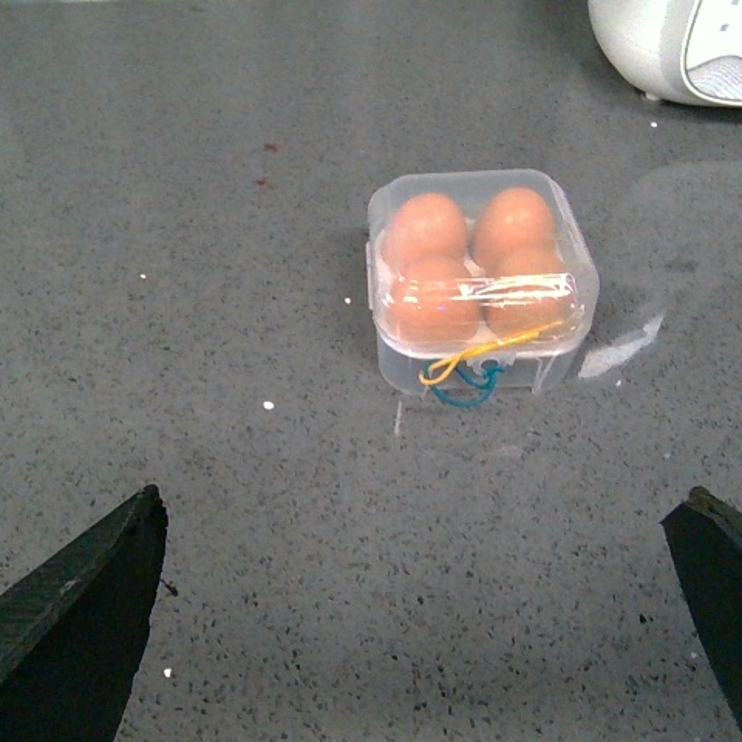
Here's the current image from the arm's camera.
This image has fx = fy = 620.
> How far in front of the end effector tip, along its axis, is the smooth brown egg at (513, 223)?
8.3 inches
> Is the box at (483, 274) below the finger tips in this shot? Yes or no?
no
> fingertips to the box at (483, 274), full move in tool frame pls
right by 1.8 inches / down by 1.1 inches / forward by 7.3 inches
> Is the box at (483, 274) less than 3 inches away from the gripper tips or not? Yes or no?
no
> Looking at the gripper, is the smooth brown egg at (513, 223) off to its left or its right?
right
